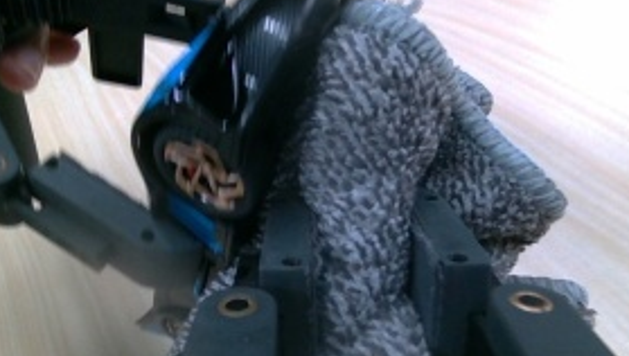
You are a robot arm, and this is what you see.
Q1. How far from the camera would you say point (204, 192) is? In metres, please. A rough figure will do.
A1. 0.10 m

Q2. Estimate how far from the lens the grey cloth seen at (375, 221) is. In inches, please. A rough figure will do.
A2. 3 in

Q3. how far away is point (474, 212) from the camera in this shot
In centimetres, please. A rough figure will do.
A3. 10 cm

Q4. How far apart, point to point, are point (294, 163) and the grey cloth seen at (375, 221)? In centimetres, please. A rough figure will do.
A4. 2 cm

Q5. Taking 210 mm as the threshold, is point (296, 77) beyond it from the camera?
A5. Nope

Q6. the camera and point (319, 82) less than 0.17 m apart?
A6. Yep

